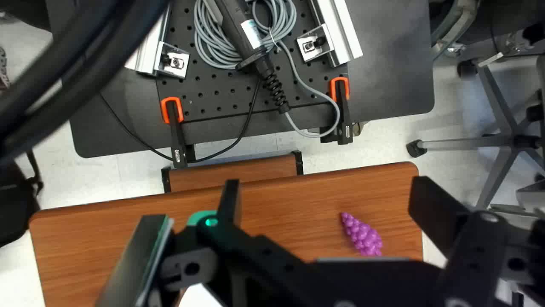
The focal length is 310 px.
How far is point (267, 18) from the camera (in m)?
0.485
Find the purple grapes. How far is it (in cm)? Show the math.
Location: (361, 234)
Endpoints: (351, 243), (369, 225)
Apparent size = √((369 − 351)² + (243 − 225)²) = 25 px
Physical size ≈ 4.0 cm
Distance = focal length × physical size ÷ apparent size = 310 × 4.0 ÷ 25 = 49.6 cm
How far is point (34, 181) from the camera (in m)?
1.229
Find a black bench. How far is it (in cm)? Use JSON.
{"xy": [391, 76], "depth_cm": 53.1}
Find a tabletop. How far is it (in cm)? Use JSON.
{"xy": [290, 209], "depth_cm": 48.7}
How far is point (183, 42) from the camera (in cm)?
47.8
